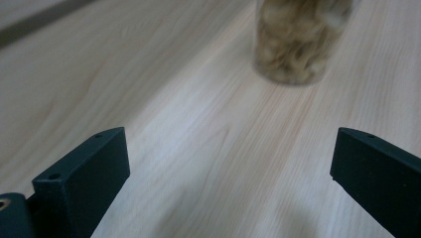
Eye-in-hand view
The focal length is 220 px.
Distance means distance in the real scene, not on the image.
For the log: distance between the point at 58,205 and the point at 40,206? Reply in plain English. Around 4 mm.
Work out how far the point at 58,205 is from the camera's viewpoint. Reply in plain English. Approximately 57 mm.
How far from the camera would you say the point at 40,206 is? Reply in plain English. 56 mm or so.
